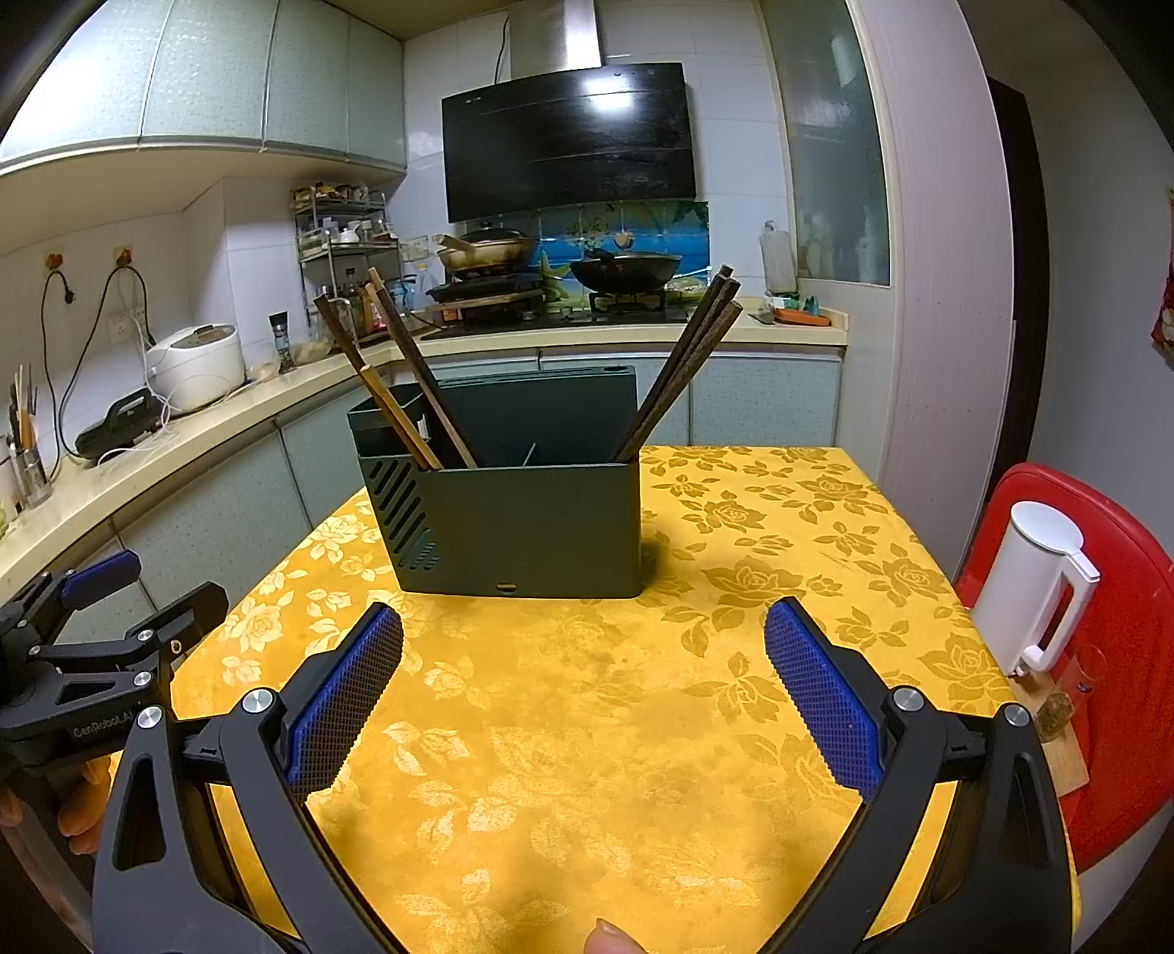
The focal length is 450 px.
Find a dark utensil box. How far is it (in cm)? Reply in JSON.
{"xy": [548, 518], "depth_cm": 31.5}
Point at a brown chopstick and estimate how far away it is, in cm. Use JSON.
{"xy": [368, 376], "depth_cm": 24.9}
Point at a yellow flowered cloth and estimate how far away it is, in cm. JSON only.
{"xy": [552, 766], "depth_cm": 21.4}
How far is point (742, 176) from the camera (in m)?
1.208
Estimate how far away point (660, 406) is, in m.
0.263
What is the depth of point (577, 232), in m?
1.413
